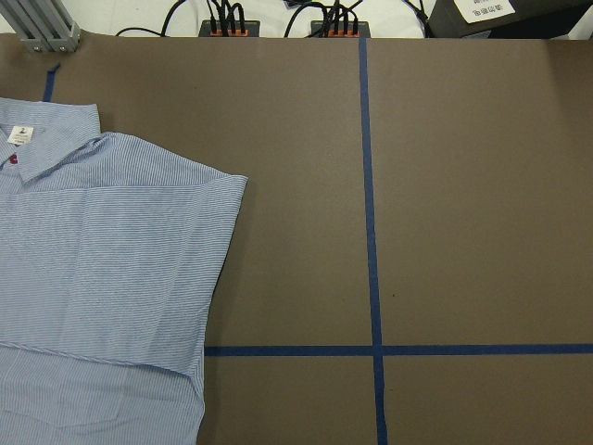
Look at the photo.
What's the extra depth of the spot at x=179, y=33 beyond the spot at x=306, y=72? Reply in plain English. Around 14.3 centimeters, I think.
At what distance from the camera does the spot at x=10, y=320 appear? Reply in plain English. Estimated at 44.1 centimeters.
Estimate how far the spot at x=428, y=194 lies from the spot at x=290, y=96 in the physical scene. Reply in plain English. 20.9 centimeters
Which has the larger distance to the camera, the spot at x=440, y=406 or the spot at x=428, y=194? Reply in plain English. The spot at x=428, y=194.
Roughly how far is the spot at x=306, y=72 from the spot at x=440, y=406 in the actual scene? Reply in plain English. Just about 41.8 centimeters.
